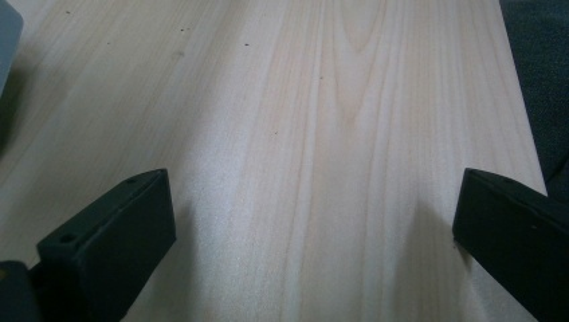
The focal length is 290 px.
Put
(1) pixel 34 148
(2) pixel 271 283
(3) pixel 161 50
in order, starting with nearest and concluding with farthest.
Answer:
(2) pixel 271 283
(1) pixel 34 148
(3) pixel 161 50

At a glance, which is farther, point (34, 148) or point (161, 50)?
point (161, 50)

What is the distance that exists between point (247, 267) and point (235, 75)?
0.081 m

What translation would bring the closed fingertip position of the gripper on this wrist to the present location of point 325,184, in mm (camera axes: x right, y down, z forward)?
(5, 1, -8)

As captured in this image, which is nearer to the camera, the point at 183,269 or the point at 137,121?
the point at 183,269

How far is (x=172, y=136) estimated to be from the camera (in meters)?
0.114

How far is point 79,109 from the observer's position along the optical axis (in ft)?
0.392

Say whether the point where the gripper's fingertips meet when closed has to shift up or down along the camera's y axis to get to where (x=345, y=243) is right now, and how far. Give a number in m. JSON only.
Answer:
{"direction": "down", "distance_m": 0.020}

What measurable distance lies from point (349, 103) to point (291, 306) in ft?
0.264

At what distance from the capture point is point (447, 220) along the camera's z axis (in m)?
0.101

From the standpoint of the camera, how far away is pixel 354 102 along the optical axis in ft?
0.402

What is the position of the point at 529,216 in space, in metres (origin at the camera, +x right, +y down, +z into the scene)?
(0.052, 0.012, 0.062)

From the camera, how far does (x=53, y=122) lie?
0.116 meters

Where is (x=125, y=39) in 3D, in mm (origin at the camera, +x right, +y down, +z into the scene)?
(-76, -58, 138)

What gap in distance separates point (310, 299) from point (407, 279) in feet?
0.103

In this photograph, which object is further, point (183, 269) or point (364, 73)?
point (364, 73)

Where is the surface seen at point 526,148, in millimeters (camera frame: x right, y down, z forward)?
(95, -5, 114)

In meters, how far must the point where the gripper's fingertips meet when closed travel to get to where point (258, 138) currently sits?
0.026

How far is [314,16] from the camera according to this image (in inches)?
5.77

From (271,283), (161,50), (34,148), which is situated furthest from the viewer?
(161,50)

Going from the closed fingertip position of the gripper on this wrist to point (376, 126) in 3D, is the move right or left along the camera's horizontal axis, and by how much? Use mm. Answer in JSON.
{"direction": "right", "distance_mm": 27}

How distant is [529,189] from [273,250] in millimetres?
71

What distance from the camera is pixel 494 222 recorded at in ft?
0.230

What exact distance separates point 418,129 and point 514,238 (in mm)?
60

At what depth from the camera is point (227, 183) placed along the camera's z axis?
0.106m

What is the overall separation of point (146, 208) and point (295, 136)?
61 mm

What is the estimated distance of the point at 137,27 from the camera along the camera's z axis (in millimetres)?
142
